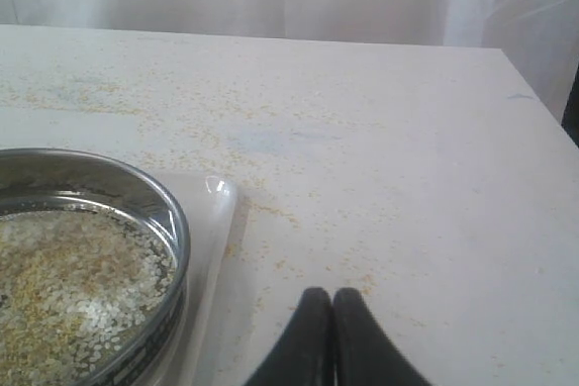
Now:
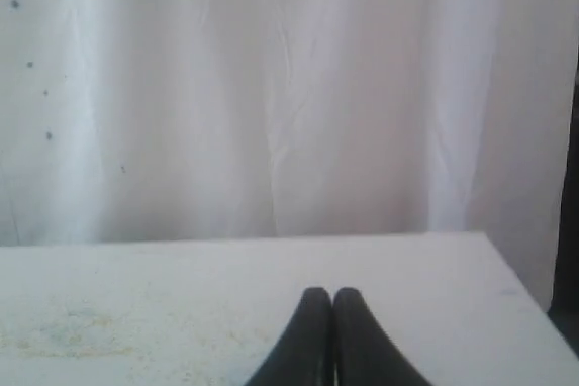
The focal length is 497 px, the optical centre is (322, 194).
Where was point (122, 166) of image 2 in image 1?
out of view
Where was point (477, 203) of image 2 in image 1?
[498, 19]
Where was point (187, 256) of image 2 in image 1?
[193, 45]
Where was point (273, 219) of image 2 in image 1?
[282, 21]
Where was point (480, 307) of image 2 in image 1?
[488, 105]
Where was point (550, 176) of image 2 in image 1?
out of view
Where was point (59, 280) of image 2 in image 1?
[63, 54]
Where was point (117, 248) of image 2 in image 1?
[121, 33]
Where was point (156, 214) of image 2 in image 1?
[160, 5]
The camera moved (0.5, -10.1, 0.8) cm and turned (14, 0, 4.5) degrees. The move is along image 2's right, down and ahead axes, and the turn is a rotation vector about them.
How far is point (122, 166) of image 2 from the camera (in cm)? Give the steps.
Same point in image 1: out of view, so can't triangulate
Depth ≈ 72.9 cm
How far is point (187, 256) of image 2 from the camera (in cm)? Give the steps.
Same point in image 1: (193, 45)
Lens distortion: small
With the camera's turn undone = (193, 45) rotated by (-14, 0, -4.5) degrees = (192, 181)
Disparity in y = 181 - 256 = -75 px
Pixels from centre = 181 - 194 = -13 px
Depth = (focal length * move down - pixels from centre * move ahead) / disparity = (497 * (-10.1) - (-13) * 0.8) / (-75) = (-5019.7 - (-10.4)) / (-75) = -5009.3 / (-75) = 66.8 cm
